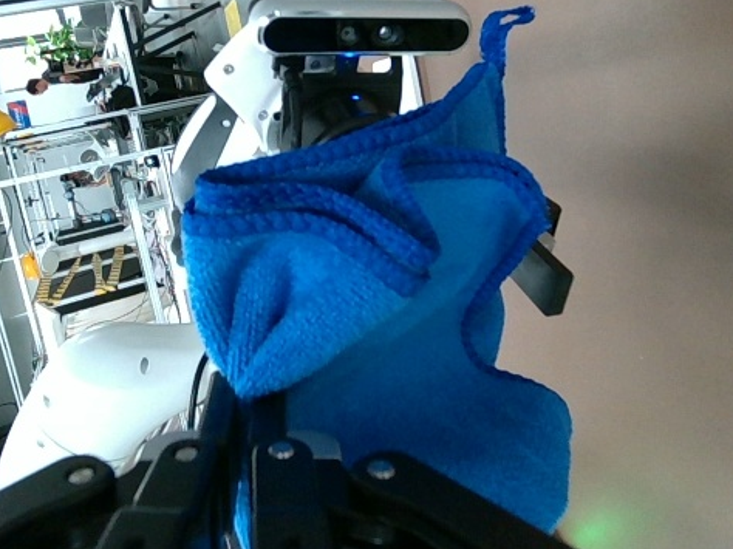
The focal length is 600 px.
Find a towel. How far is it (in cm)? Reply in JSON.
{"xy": [348, 260], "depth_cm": 14.1}
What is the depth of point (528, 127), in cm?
65.9
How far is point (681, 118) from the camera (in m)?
0.489
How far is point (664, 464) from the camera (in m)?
0.581
